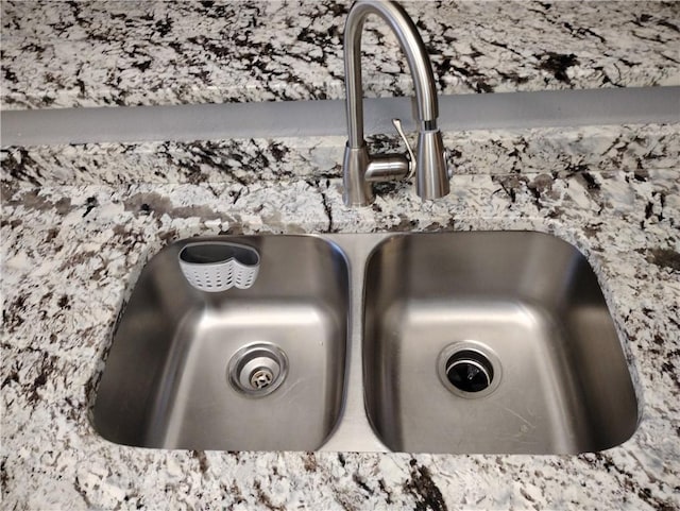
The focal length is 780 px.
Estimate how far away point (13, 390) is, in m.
1.02
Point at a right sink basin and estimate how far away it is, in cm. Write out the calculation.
Position in the image: (492, 346)
Opposite edges: (364, 304), (636, 402)
Span in pixels = sqrt((636 - 364)**2 + (402 - 304)**2) = 289 px
Real span ~ 44.9 cm
Distance = focal length * real span / span in pixels = 780 * 44.9 / 289 = 121.2 cm
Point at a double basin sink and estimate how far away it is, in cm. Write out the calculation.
Position in the image: (374, 351)
Opposite edges: (111, 355), (621, 346)
Span in pixels = sqrt((621 - 111)**2 + (355 - 346)**2) = 510 px
Real span ~ 79.3 cm
Distance = focal length * real span / span in pixels = 780 * 79.3 / 510 = 121.3 cm
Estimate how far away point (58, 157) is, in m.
1.25
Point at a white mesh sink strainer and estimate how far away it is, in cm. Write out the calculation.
Position in the image: (219, 266)
Opposite edges: (180, 262), (258, 268)
Span in pixels = sqrt((258 - 180)**2 + (268 - 262)**2) = 78 px
Real span ~ 12.3 cm
Distance = focal length * real span / span in pixels = 780 * 12.3 / 78 = 123.0 cm
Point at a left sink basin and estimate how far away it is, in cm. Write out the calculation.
Position in the image: (232, 353)
Opposite edges: (94, 412), (349, 300)
Span in pixels = sqrt((349 - 94)**2 + (412 - 300)**2) = 279 px
Real span ~ 43.9 cm
Distance = focal length * real span / span in pixels = 780 * 43.9 / 279 = 122.7 cm
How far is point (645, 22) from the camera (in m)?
1.18
